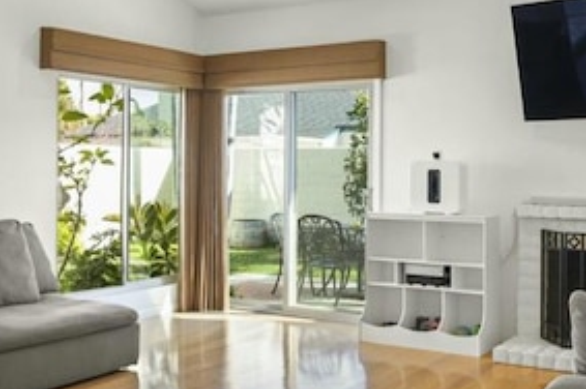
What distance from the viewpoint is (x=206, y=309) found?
733cm

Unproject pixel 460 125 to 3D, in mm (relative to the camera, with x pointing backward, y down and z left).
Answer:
(-6213, -509, -1231)

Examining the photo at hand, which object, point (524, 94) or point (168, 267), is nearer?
point (524, 94)

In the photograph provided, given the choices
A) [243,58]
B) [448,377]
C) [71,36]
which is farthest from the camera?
[243,58]

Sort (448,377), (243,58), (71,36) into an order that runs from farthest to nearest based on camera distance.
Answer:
(243,58), (71,36), (448,377)

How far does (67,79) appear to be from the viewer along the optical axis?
20.8 ft

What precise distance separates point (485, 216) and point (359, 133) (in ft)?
4.59

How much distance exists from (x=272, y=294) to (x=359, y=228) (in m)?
1.08

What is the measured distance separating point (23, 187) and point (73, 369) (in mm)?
1567

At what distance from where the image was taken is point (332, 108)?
22.9ft

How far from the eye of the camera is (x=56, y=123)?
614cm

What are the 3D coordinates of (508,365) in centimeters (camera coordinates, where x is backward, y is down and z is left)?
(-544, 108, -137)

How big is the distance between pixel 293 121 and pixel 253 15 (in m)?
0.97

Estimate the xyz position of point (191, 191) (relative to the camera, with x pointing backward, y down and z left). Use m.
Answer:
(-7.35, -0.03, 0.87)

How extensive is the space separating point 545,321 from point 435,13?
2.37 m

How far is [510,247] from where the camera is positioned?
5.98m

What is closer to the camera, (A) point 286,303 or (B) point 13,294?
(B) point 13,294

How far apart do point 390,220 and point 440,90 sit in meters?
1.04

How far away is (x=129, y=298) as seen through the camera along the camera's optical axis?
270 inches

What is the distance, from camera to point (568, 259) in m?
5.56

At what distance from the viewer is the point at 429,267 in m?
6.11

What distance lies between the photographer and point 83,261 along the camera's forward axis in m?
6.54
